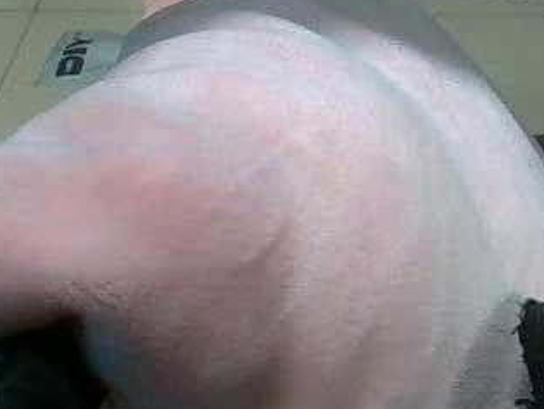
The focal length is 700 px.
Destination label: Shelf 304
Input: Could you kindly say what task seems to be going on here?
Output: The task isn't clear, as the camera is just very close to a large, pale surface.
Input: From this vantage point, how far off is the point at pixel (266, 237)?
Output: 0.077 m
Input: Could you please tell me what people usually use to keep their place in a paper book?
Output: A bookmark
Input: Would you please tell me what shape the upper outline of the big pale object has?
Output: Curved and rounded
Input: Where along the depth axis is point (78, 358), counting from the camera?
Output: 0.075 m
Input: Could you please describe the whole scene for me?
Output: A large, pale pinkish surface with a smooth, rounded look fills most of the view, and it's hard to say exactly what it is. Behind it is a cream tiled surface, with a greyish patch showing the letters "DIY" near the upper left. Dark areas appear at the lower left corner and the right edge.
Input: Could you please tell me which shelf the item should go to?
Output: Shelf 304
Input: Depth reading at point (342, 59)?
Output: 0.106 m
